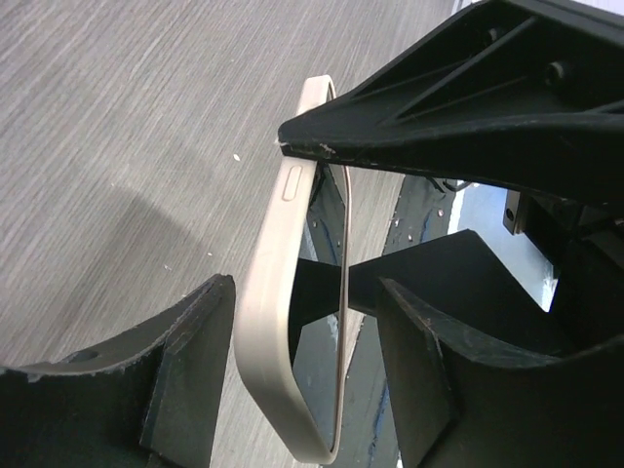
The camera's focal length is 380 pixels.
### What's the camera's distance to the beige case near column 263, row 322?
0.085 metres

### How far off is the spot at column 97, row 179 from whoever took this picture?
0.231 metres

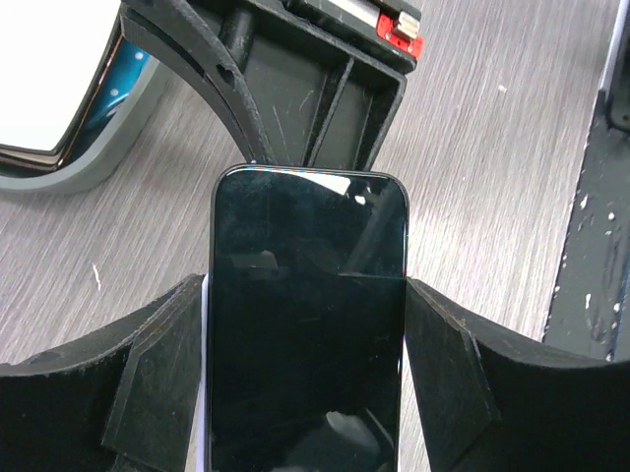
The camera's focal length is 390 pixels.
### What's the camera's distance to the phone near column 307, row 295?
0.133 metres

### How far off is the spot at column 606, row 297 from whoever took this picture?
0.343 metres

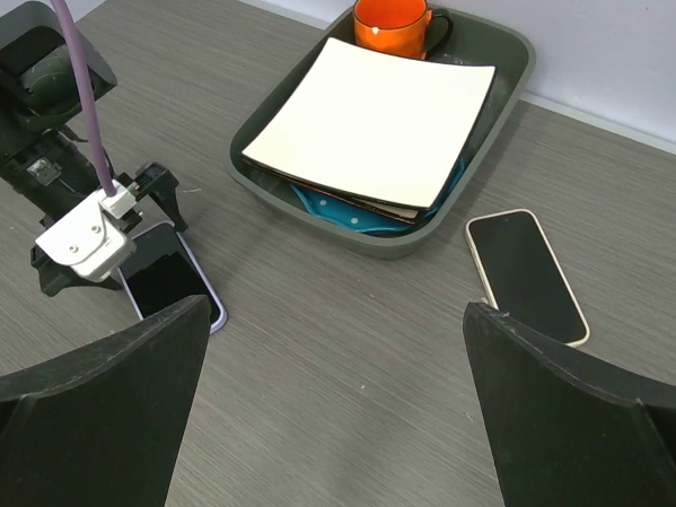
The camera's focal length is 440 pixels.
### What's the camera's distance to the white plate near column 375, row 117?
0.475 metres

### How far off is the spot at column 444, row 272 from whoever took this picture?
0.447 metres

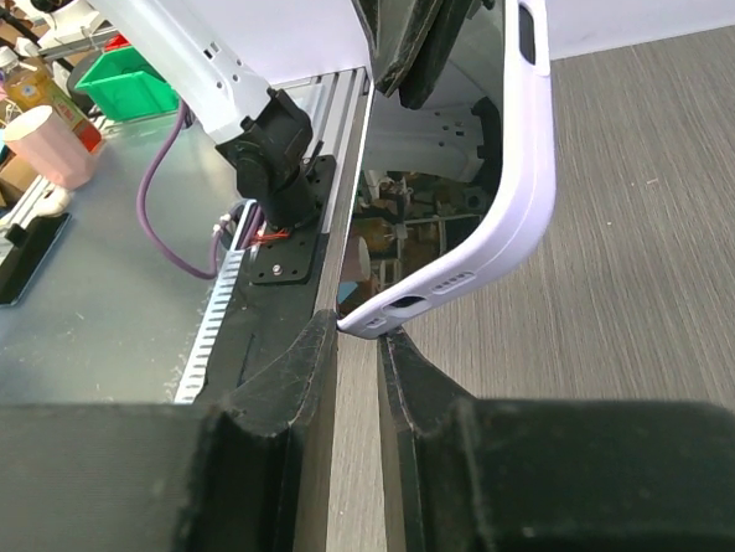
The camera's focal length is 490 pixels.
### What's the camera's distance to the spot at column 34, row 119?
0.697 metres

### How far off is the spot at column 660, row 127 from whoever took this picture?
0.507 metres

